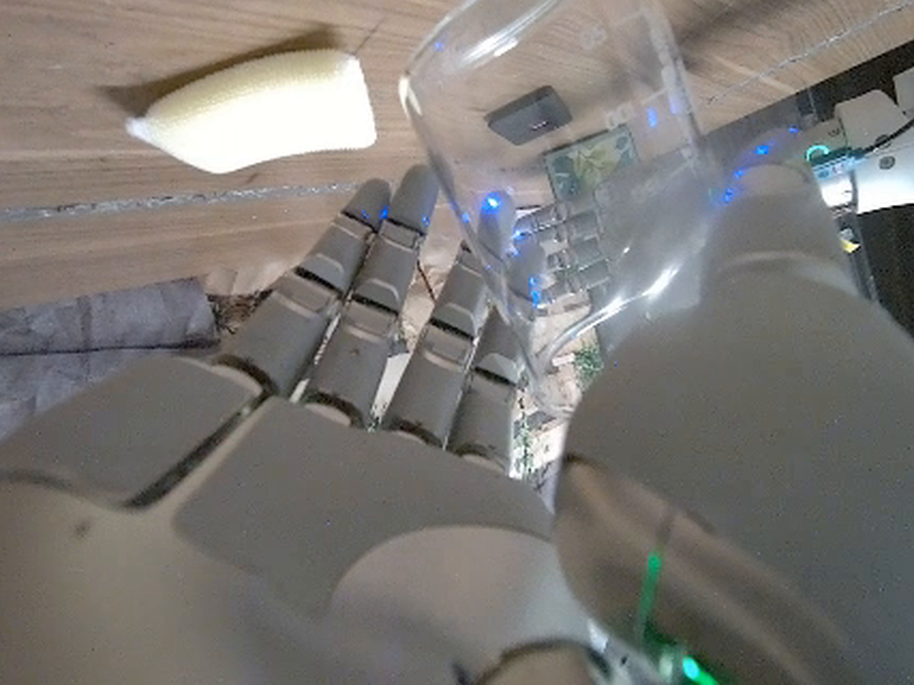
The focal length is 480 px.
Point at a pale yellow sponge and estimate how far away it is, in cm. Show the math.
Location: (260, 108)
Opposite edges: (132, 135), (366, 92)
Apparent size = √((366 − 132)² + (135 − 92)²) = 238 px
True size ≈ 10.4 cm
Distance = focal length × true size ÷ apparent size = 480 × 10.4 ÷ 238 = 21.0 cm
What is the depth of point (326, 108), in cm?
22.9
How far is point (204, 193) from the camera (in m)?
0.34
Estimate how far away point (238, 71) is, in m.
0.21
